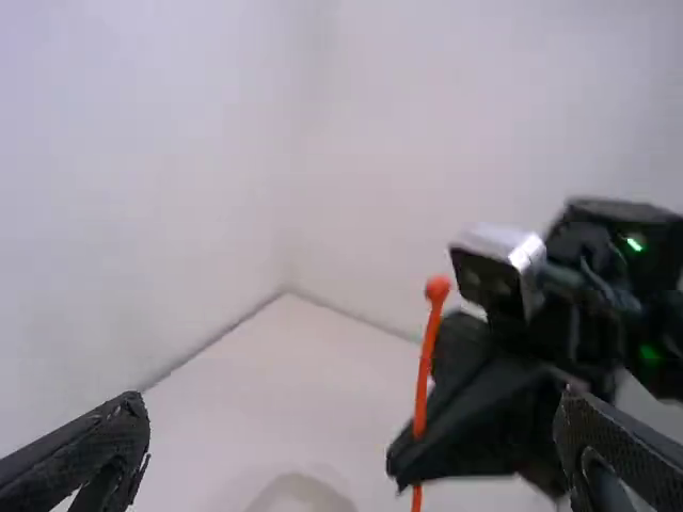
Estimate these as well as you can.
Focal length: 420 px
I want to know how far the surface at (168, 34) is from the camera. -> Around 0.541 m.
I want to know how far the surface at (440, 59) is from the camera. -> Around 0.845 m.
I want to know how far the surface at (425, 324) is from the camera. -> Around 1.010 m.
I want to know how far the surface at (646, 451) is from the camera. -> Around 0.066 m.
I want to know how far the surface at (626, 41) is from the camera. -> Around 0.741 m.
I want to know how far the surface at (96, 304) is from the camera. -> Around 0.562 m.
